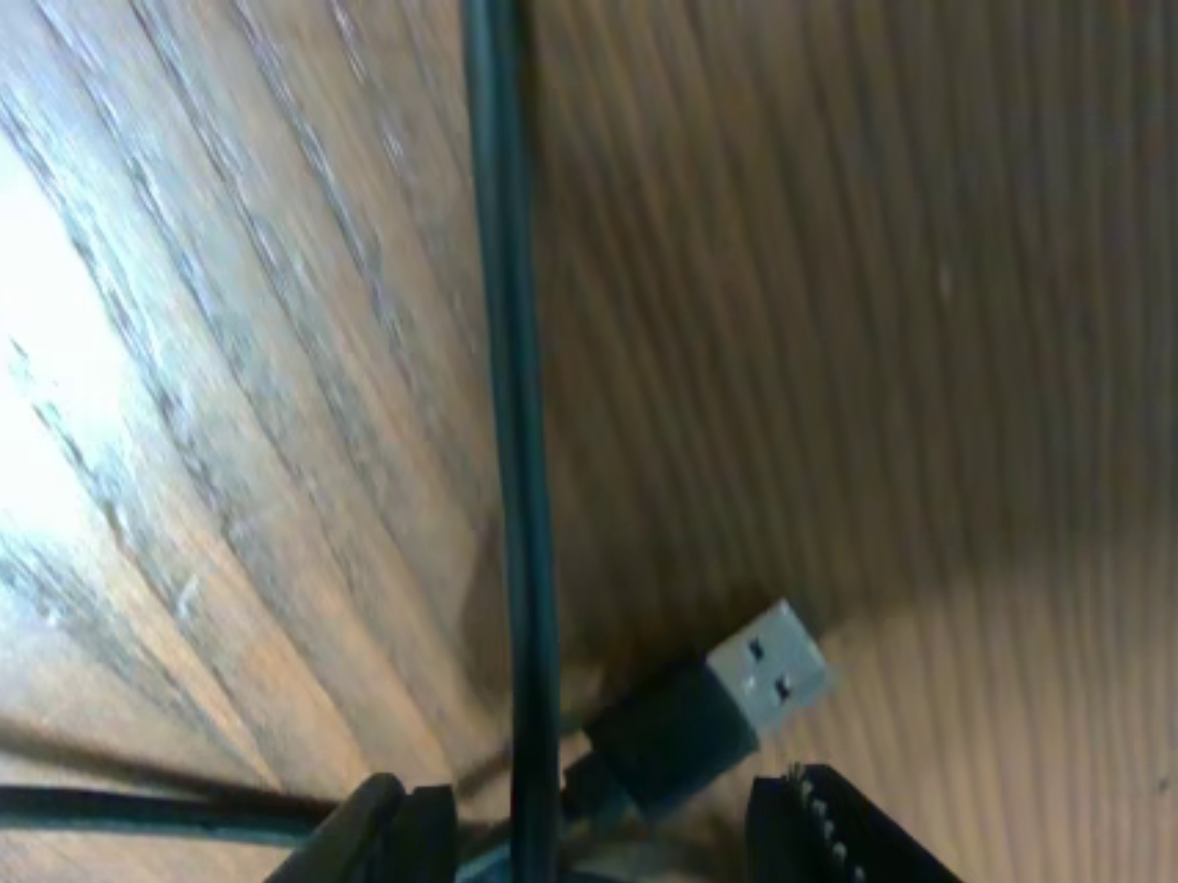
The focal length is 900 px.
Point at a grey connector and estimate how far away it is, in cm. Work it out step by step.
Position in the image: (765, 660)
Edge pixels: (733, 696), (813, 638)
Span in pixels = sqrt((813 - 733)^2 + (696 - 638)^2) = 99 px
Actual span: about 1.3 cm
Depth = focal length * actual span / span in pixels = 900 * 1.3 / 99 = 11.8 cm
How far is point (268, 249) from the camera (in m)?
0.083
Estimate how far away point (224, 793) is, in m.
0.114
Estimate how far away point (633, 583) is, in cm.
10.9
